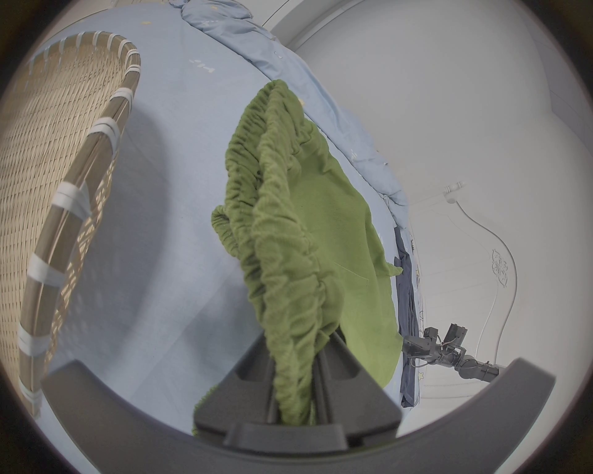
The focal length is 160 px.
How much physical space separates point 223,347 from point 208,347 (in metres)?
0.013

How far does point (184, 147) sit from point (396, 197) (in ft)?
2.897

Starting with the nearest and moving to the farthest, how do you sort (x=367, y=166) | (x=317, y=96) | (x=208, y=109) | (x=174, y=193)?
(x=174, y=193) → (x=208, y=109) → (x=317, y=96) → (x=367, y=166)

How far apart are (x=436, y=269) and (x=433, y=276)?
0.051 metres

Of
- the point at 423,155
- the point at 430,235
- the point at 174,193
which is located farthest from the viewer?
the point at 423,155

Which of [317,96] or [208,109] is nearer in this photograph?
[208,109]

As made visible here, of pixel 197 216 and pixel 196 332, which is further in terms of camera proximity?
pixel 197 216

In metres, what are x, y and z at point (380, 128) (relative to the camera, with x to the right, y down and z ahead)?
(0.750, -0.961, 1.149)

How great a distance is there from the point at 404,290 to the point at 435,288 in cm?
53.0

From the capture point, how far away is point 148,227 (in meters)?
0.092

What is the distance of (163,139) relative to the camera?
4.33 inches

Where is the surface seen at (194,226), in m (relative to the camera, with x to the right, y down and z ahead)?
(-0.084, -0.008, 0.119)

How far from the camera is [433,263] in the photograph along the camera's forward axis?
843 millimetres

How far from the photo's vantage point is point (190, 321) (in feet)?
0.317

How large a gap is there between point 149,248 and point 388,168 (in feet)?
2.792

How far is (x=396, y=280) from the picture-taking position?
0.503 m

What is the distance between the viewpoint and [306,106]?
368 mm

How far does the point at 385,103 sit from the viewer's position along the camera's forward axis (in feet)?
3.140

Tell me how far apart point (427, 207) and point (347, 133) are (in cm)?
101.7

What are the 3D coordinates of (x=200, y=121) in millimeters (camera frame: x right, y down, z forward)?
(-112, -136, 144)

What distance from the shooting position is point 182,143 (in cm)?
12.5

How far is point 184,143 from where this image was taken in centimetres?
12.6

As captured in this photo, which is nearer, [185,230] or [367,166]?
[185,230]
